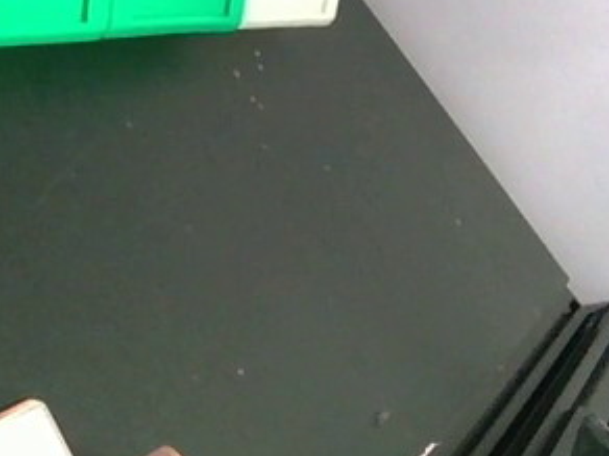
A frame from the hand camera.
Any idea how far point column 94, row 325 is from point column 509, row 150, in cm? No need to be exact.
approx. 53 cm

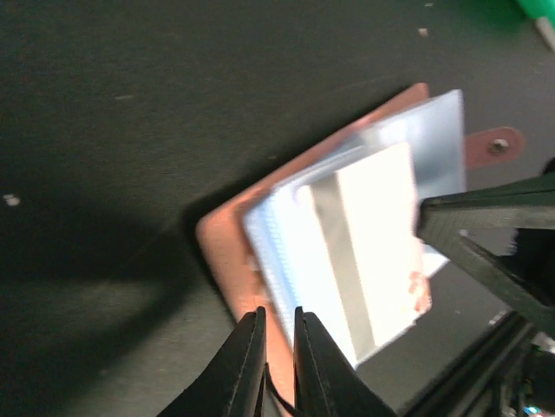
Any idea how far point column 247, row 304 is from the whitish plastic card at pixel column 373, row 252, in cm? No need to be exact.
approx. 5 cm

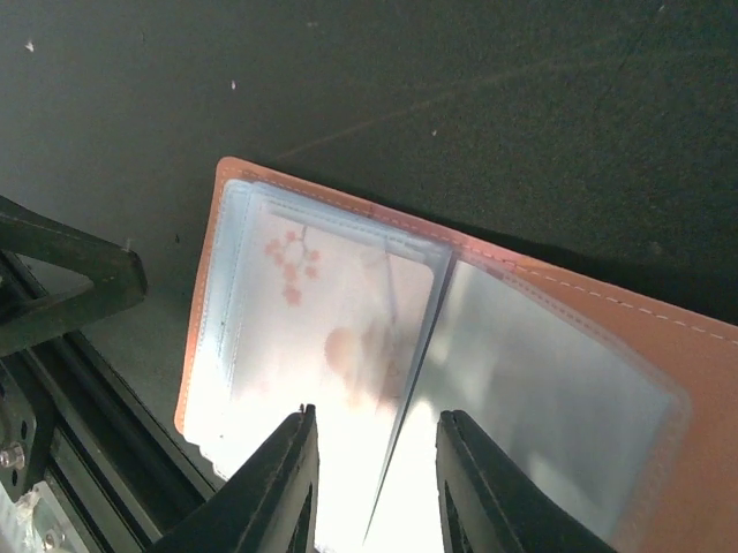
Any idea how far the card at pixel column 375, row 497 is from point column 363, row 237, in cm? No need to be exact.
approx. 7 cm

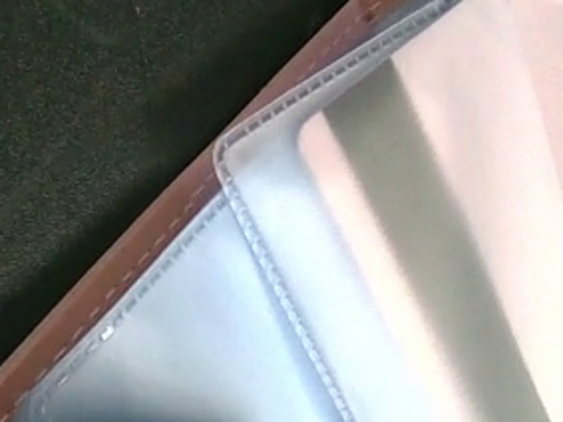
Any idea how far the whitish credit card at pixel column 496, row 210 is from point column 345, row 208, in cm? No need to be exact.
approx. 3 cm

